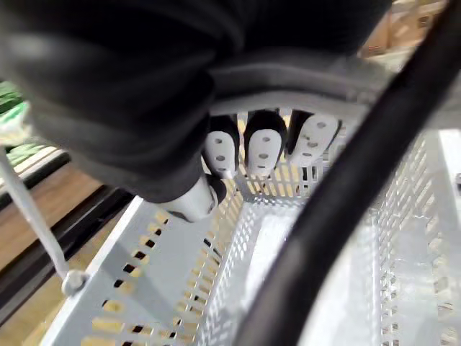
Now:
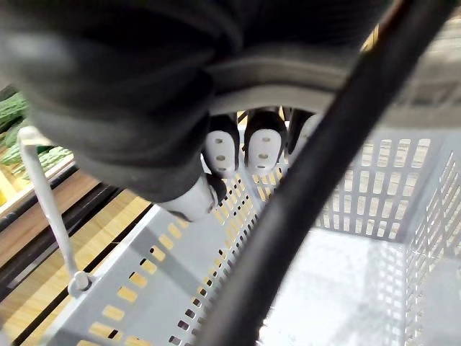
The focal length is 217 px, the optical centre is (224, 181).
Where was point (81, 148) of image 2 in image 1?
on the gripper
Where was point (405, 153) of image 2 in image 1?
out of view
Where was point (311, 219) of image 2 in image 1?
on the gripper
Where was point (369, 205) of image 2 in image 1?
out of view
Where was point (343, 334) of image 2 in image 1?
out of view
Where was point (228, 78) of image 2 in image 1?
on the gripper
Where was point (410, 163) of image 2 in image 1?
out of view
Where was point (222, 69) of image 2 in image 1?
on the gripper
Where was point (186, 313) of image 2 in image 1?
out of view
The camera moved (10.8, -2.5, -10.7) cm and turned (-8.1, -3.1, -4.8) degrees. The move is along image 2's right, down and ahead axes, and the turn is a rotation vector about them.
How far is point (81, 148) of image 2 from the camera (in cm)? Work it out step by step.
In image 1: it moves with the camera, so can't triangulate
Depth ≈ 6.1 cm
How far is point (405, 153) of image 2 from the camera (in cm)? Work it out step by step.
In image 1: out of view, so can't triangulate
Depth ≈ 22.3 cm
